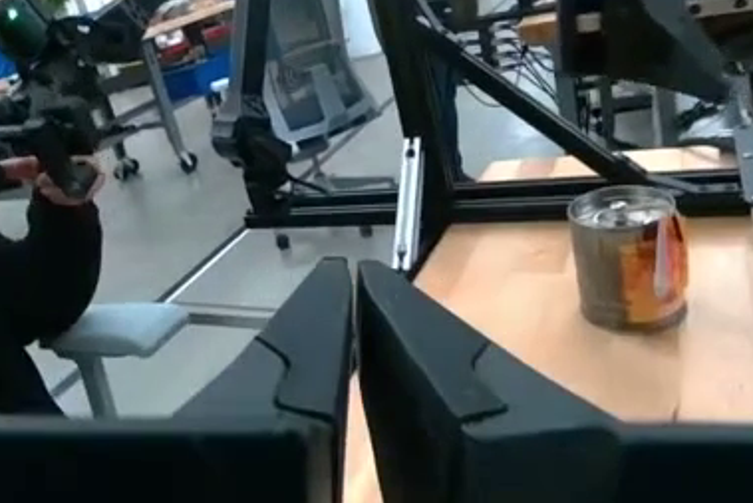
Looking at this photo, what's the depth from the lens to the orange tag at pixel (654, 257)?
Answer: 46.1 cm
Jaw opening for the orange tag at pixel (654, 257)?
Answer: 4.4 cm
